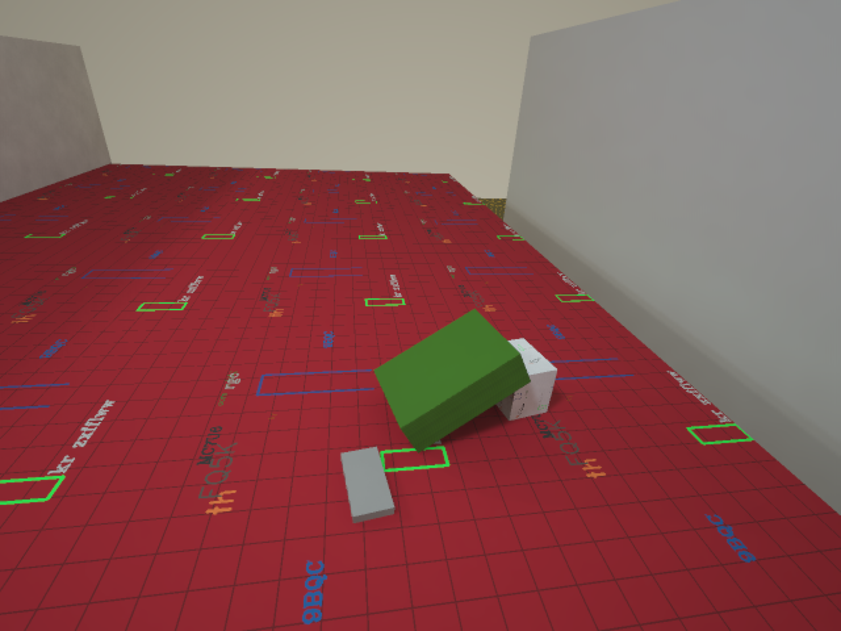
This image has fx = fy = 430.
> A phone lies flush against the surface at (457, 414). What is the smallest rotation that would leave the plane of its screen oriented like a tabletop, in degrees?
90
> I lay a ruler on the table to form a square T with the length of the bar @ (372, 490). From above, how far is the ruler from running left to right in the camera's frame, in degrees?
19
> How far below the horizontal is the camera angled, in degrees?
28
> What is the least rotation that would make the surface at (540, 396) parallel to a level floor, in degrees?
90
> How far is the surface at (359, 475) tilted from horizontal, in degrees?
0
